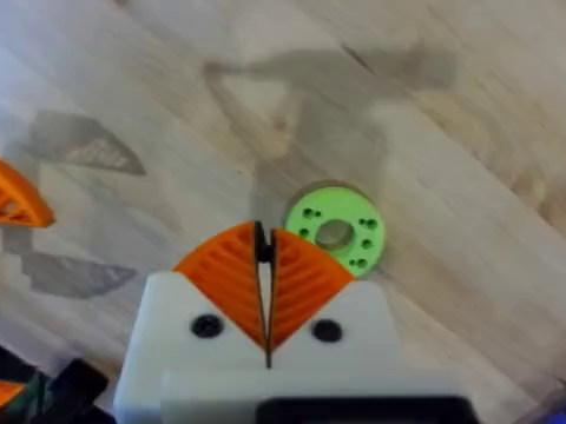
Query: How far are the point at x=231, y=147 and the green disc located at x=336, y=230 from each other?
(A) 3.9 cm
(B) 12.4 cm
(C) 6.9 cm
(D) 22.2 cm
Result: B
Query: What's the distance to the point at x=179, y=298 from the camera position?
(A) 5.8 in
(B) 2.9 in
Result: A
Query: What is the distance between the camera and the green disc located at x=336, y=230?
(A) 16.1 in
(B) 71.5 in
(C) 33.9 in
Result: A
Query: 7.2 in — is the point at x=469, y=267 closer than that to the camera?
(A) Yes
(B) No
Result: B
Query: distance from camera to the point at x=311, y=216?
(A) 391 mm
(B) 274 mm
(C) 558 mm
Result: A
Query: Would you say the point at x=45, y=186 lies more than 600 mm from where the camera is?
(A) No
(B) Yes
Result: A
